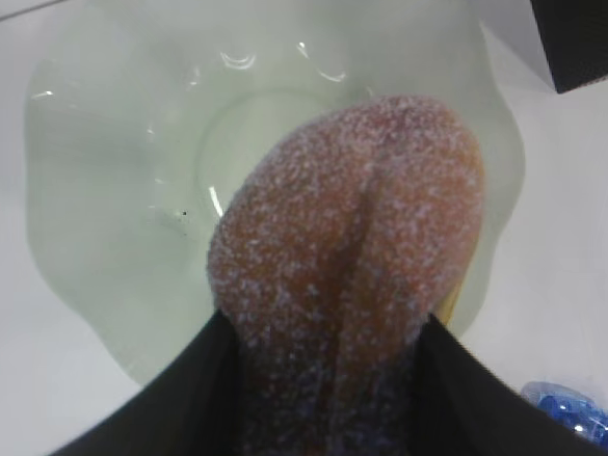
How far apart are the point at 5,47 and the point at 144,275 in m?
0.15

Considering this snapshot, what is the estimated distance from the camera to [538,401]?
28.0cm

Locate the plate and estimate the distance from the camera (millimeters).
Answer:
(105, 183), 251 millimeters

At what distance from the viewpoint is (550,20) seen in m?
0.26

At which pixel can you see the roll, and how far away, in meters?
(364, 246), 0.097 meters

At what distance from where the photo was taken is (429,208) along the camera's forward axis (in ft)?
0.33

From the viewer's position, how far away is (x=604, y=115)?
0.28m

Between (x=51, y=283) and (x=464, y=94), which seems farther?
(x=464, y=94)

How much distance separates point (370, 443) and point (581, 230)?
0.23m

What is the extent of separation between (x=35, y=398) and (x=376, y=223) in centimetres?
26.6

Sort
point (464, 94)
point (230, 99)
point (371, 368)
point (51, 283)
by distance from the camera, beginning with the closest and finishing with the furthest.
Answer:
point (371, 368)
point (51, 283)
point (464, 94)
point (230, 99)

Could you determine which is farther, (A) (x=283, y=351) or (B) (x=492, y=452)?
(A) (x=283, y=351)

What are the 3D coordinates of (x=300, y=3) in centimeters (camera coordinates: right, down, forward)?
(-0.2, -10.9, 24.7)

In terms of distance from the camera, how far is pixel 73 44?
221mm

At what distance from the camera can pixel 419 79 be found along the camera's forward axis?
25.5cm

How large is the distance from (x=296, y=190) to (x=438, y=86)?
0.18 m

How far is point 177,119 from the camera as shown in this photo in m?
0.27

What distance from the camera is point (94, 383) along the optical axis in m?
0.29

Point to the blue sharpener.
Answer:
[573, 419]

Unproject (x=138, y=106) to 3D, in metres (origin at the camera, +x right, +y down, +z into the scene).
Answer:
(-0.083, -0.061, 0.256)
